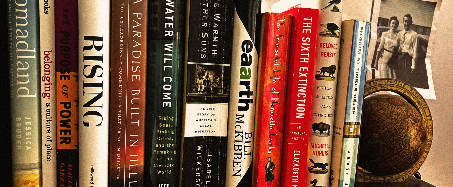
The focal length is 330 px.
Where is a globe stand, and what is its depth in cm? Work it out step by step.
Pixel: (425, 119)
Endpoints: (397, 182), (401, 81)
Span in pixels = sqrt((401 - 397)^2 + (182 - 81)^2) = 101 px
Physical span ≈ 9.7 cm
Depth = focal length * physical span / span in pixels = 330 * 9.7 / 101 = 31.7 cm
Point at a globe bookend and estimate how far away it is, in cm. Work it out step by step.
Pixel: (393, 132)
Endpoints: (386, 181), (398, 80)
Span in pixels = sqrt((398 - 386)^2 + (181 - 80)^2) = 102 px
Physical span ≈ 9.3 cm
Depth = focal length * physical span / span in pixels = 330 * 9.3 / 102 = 30.1 cm
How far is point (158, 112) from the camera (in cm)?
23.6
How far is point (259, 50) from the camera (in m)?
0.252
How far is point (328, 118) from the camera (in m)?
0.265
